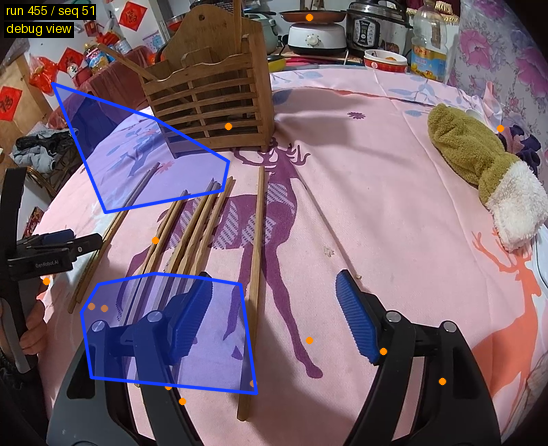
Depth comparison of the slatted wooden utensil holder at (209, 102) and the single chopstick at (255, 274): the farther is the slatted wooden utensil holder.
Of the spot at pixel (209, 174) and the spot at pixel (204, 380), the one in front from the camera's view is the spot at pixel (204, 380).
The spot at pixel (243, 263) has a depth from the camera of 15 cm.
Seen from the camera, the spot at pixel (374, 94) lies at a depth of 31 cm.
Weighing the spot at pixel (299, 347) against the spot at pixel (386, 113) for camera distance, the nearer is the spot at pixel (299, 347).
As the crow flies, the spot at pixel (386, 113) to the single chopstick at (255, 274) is 30 cm.
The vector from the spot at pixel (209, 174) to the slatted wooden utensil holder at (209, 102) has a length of 8 cm.
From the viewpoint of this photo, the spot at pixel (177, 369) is 11 cm away.
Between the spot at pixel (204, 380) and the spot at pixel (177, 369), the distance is 2 cm.
